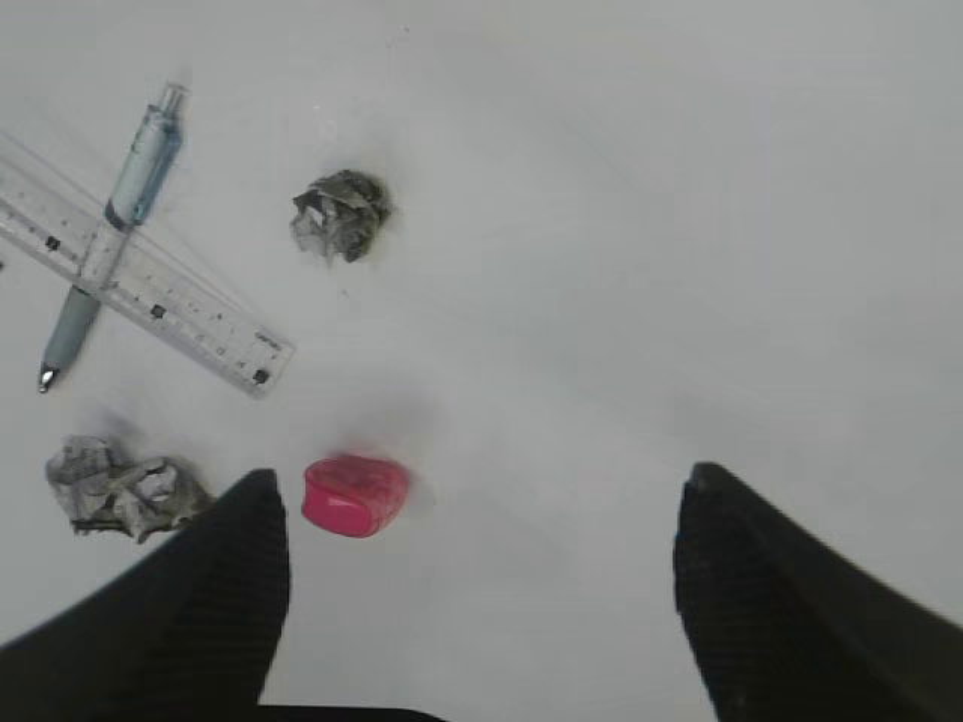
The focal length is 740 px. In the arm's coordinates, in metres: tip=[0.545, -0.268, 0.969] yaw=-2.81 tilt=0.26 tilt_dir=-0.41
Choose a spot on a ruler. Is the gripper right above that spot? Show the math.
Ruler: at (181, 307)
Going straight down, the gripper lands at: (554, 285)
Error right in the picture ≈ -0.158 m
Error up in the picture ≈ -0.014 m
Picture right, in the arm's axes = (cos(yaw), sin(yaw)) = (cos(-2.81), sin(-2.81)) = (-0.946, -0.326)
Picture up, in the arm's axes = (-sin(yaw), cos(yaw)) = (0.326, -0.946)
Move = error right × picture right + error up × picture up = -0.158 × (-0.946, -0.326) + (-0.014) × (0.326, -0.946) = (0.145, 0.065) m
Target = tip + move = (0.545, -0.268) + (0.145, 0.065) = (0.690, -0.203) m
Distance to move = √(0.145² + 0.065²) = 0.159 m
Lined up (within 0.02 m)? 0.159 ≥ 0.02, so no
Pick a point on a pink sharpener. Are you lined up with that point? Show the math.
Pink sharpener: at (357, 495)
Going straight down, the gripper lands at: (554, 285)
Error right in the picture ≈ -0.073 m
Error up in the picture ≈ -0.079 m
Picture right, in the arm's axes = (cos(yaw), sin(yaw)) = (cos(-2.81), sin(-2.81)) = (-0.946, -0.326)
Picture up, in the arm's axes = (-sin(yaw), cos(yaw)) = (0.326, -0.946)
Move = error right × picture right + error up × picture up = -0.073 × (-0.946, -0.326) + (-0.079) × (0.326, -0.946) = (0.043, 0.099) m
Target = tip + move = (0.545, -0.268) + (0.043, 0.099) = (0.588, -0.169) m
Distance to move = √(0.043² + 0.099²) = 0.108 m
Lined up (within 0.02 m)? 0.108 ≥ 0.02, so no
